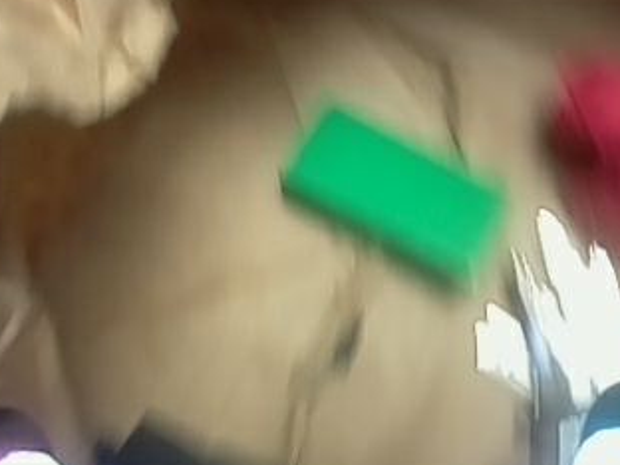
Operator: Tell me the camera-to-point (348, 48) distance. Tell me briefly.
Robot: The distance between the lens and point (348, 48) is 19.4 centimetres.
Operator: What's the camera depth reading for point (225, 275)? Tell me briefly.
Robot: The depth of point (225, 275) is 18.4 centimetres.
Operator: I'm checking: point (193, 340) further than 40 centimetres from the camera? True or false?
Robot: False.
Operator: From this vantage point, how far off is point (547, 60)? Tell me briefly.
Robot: From the viewpoint of this photo, point (547, 60) is 18.7 centimetres away.
